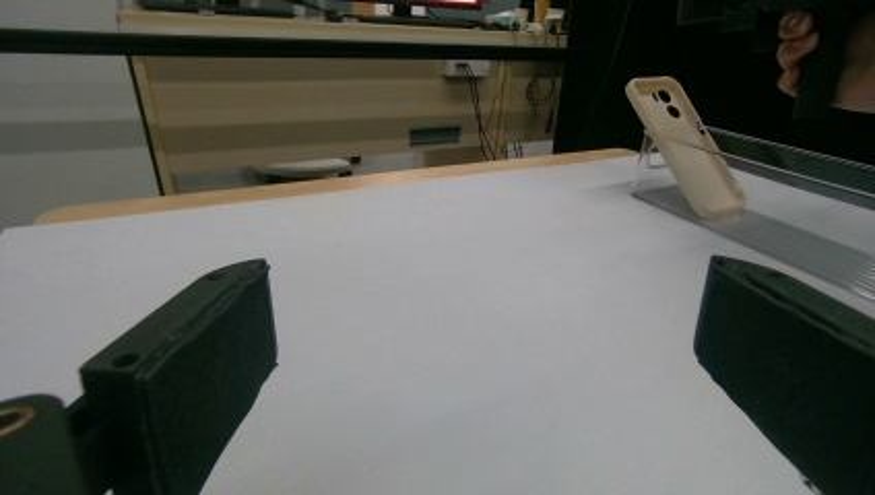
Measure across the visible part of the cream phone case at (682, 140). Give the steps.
Real size ≈ 17.4 cm
Edges: (646, 79), (727, 216)
Apparent size = sqrt((727 - 646)^2 + (216 - 79)^2) = 159 px
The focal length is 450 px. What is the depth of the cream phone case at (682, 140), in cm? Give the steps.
Distance from the camera = focal length * real size / apparent size = 450 * 17.4 / 159 = 49.2 cm
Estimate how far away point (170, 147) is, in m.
1.28
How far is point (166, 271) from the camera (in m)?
0.31
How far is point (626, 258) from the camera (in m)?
0.36
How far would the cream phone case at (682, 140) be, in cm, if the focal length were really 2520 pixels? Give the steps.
Distance from the camera = focal length * real size / apparent size = 2520 * 17.4 / 159 = 275.8 cm
